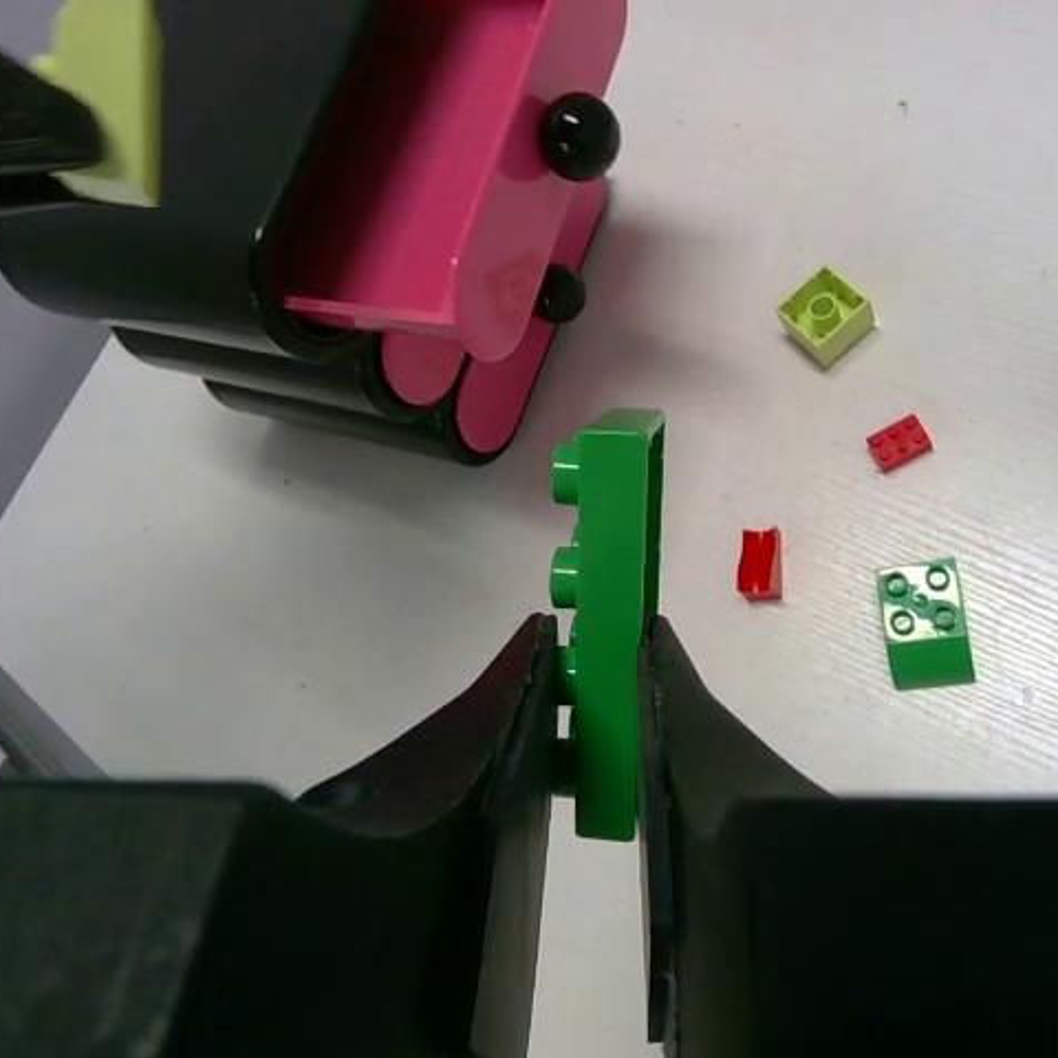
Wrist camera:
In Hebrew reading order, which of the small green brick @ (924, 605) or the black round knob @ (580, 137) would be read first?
The small green brick.
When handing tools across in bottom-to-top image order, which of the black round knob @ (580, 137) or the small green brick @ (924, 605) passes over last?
The black round knob.
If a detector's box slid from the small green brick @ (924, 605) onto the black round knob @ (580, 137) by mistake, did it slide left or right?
Left.
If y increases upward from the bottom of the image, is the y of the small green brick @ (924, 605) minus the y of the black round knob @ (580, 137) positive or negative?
Negative.
